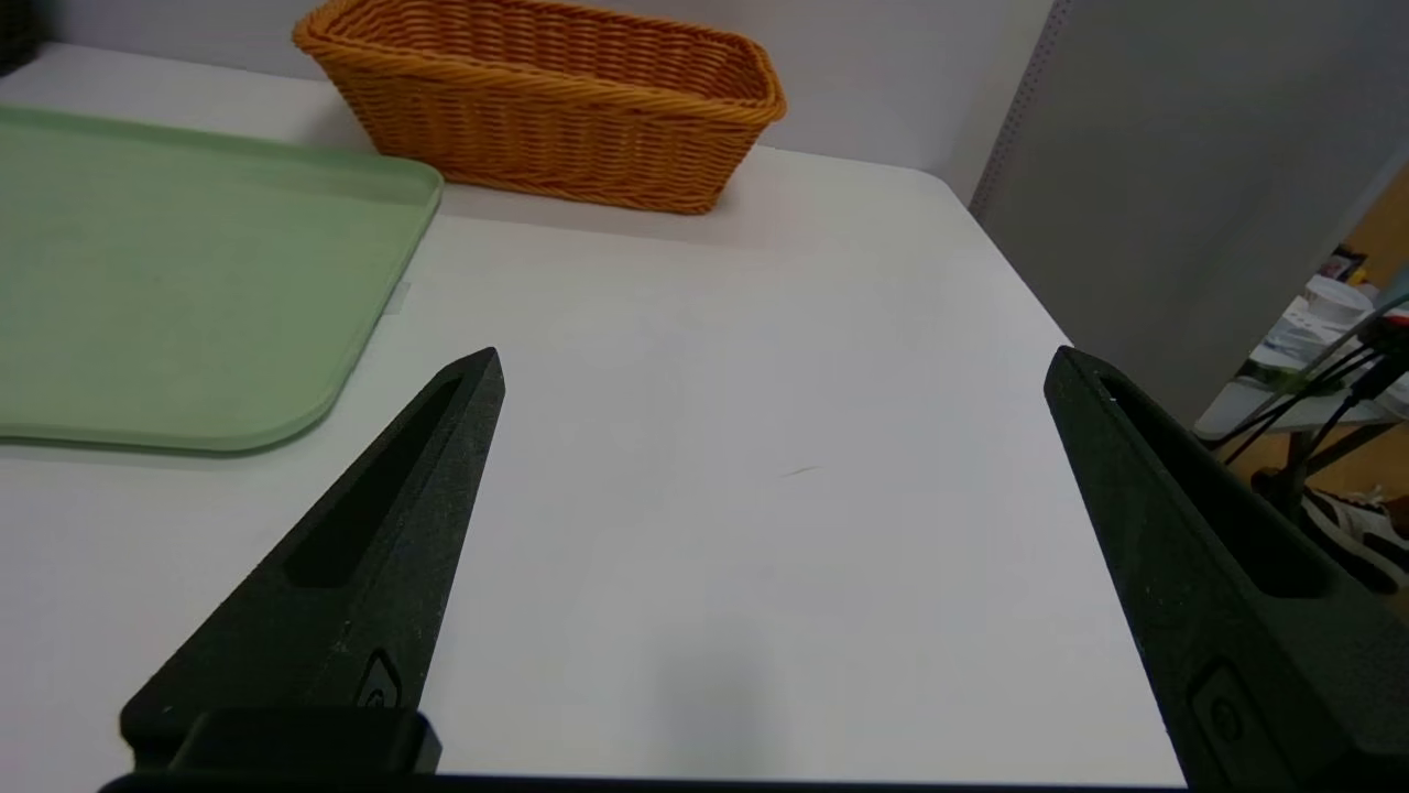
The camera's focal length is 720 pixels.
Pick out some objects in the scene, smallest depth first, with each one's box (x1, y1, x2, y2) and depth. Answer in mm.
- green tray: [0, 107, 443, 452]; 334 mm
- brown wicker basket: [294, 0, 786, 214]; 416 mm
- gray partition panel: [972, 0, 1409, 423]; 697 mm

